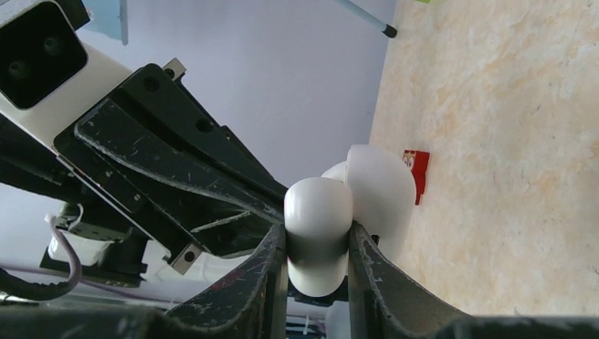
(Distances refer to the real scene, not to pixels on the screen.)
(1) Next, the distance between point (509, 184) and point (520, 135). Reply in plain English.
Solution: The distance separating point (509, 184) and point (520, 135) is roughly 41 millimetres.
(2) Depth reading at point (20, 56)? Reply in plain English.
Solution: The depth of point (20, 56) is 181 millimetres.
(3) what is distance of point (361, 306) to the camera
Reply in plain English.
Solution: Point (361, 306) lies at roughly 97 millimetres from the camera.
(4) Note to self: check how much farther point (307, 62) is from the camera than point (509, 184). Reply in plain English.
Solution: The range offset of point (307, 62) beyond point (509, 184) is 514 millimetres.
(5) How far does the camera sit from point (520, 135)? Reply in plain English.
Solution: In camera coordinates, point (520, 135) has a depth of 312 millimetres.
